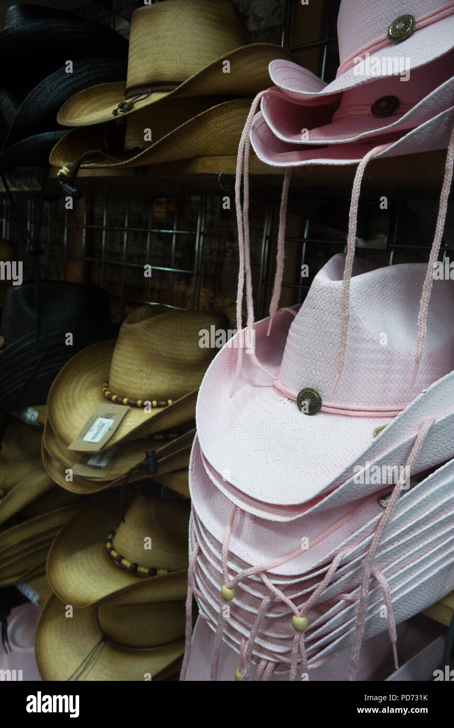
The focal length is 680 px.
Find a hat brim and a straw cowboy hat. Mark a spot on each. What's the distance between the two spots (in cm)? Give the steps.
Hat brim: at (197, 84), depth: about 97.6 cm
Straw cowboy hat: at (165, 138), depth: about 97.0 cm
Gap in the image plane: about 9.0 cm
Depth gap = 97.6 - 97.0 = 0.6 cm
Straight-line distance = sqrt(gap in the image plane^2 + depth gap^2) = sqrt(9.0^2 + 0.6^2) = 9.0 cm
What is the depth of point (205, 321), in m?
1.276
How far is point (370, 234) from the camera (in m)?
1.255
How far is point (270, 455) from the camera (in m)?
0.869
